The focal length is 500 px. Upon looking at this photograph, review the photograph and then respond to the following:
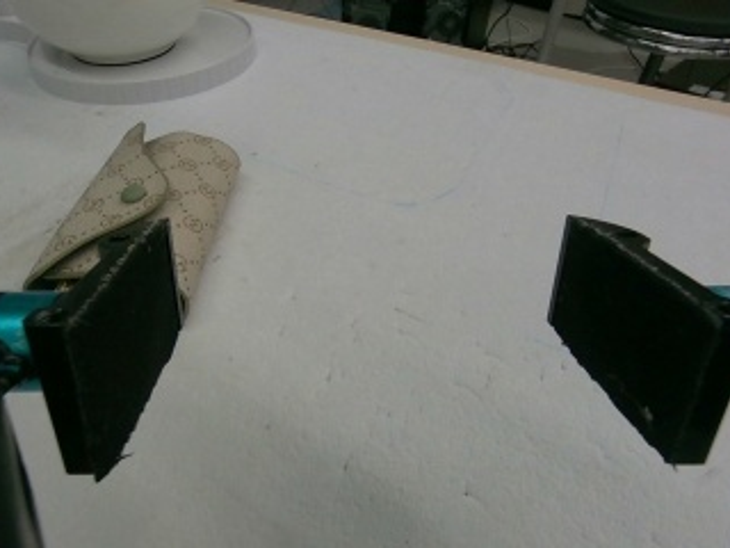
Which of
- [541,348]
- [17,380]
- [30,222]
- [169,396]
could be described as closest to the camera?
[17,380]

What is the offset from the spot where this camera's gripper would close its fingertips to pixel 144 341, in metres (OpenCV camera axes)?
(-0.040, 0.006, -0.025)

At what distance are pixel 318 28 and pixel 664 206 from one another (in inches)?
12.29

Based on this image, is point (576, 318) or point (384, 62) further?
point (384, 62)

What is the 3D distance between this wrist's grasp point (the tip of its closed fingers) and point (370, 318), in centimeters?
8.6

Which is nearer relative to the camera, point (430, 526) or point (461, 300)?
point (430, 526)

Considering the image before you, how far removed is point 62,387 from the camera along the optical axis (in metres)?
0.066

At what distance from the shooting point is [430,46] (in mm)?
421

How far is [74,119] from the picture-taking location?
300mm

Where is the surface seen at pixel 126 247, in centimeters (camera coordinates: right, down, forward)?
(-4.3, -0.5, 8.6)

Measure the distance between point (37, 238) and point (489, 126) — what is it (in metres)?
0.260

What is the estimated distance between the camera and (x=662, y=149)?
1.000ft

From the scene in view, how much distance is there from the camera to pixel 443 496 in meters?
0.150

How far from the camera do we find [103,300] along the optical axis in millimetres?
74

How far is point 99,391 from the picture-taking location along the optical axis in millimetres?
72

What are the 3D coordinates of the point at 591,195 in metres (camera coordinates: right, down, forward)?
(0.118, -0.041, 0.268)

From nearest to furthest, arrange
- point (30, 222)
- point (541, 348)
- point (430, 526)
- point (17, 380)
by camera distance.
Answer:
1. point (17, 380)
2. point (430, 526)
3. point (541, 348)
4. point (30, 222)

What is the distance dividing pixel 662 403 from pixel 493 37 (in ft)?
7.154

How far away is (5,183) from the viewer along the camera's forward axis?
248 millimetres

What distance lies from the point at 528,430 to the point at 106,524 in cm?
13.4

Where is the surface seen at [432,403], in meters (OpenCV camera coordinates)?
(0.023, 0.044, 0.173)

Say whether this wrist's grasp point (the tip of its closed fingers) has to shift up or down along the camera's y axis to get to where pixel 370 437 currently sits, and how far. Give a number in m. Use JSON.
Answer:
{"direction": "down", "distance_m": 0.047}

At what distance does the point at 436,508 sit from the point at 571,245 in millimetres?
89

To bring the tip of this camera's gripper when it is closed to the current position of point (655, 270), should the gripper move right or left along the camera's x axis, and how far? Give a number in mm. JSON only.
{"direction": "right", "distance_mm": 47}

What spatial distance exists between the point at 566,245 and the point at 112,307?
8.7 cm

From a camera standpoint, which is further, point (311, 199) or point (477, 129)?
point (477, 129)

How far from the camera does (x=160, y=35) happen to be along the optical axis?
0.321m
